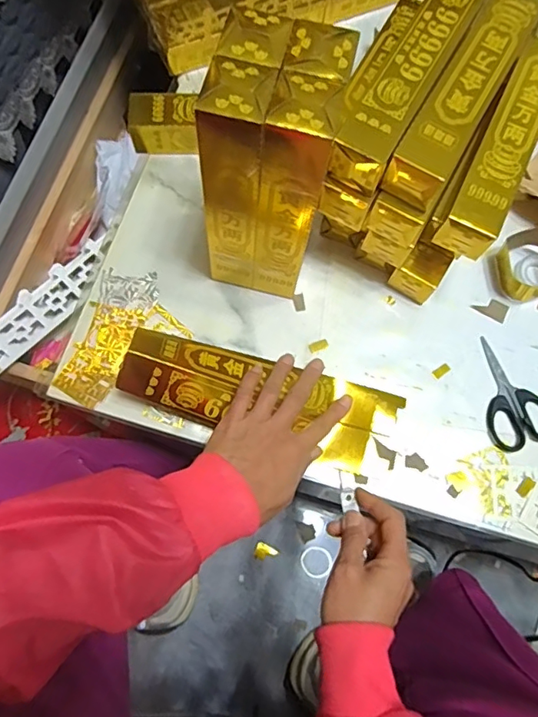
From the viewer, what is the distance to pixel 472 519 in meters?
0.471

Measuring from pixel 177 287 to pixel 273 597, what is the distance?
51.6 cm

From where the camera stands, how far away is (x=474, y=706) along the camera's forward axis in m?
0.402

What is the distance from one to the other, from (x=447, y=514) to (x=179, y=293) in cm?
32.9

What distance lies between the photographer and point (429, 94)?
1.311 feet

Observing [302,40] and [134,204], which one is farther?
[134,204]

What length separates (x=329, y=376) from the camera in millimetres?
505

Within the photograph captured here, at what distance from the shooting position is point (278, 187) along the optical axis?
0.368 m

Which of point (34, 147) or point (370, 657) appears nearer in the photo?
point (370, 657)

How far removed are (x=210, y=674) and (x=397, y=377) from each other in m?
0.555

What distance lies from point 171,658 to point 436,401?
0.567 metres

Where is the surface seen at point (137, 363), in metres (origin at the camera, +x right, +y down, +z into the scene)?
(-0.112, 0.004, 0.453)

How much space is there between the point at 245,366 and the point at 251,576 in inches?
18.19

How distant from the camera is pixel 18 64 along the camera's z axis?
0.856m

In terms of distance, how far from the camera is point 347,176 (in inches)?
16.09

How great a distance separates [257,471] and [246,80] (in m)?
0.276

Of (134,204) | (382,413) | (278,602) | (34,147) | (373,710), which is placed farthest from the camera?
(278,602)

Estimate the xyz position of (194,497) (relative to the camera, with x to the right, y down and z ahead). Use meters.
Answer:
(-0.053, 0.099, 0.377)

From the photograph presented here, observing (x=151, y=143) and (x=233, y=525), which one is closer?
(x=233, y=525)

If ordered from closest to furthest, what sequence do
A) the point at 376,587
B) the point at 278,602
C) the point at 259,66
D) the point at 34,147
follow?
the point at 259,66, the point at 376,587, the point at 34,147, the point at 278,602

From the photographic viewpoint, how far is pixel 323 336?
0.523 m

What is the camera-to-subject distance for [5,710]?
0.370 meters

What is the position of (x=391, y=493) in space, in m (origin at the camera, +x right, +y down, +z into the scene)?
(0.110, 0.121, 0.476)
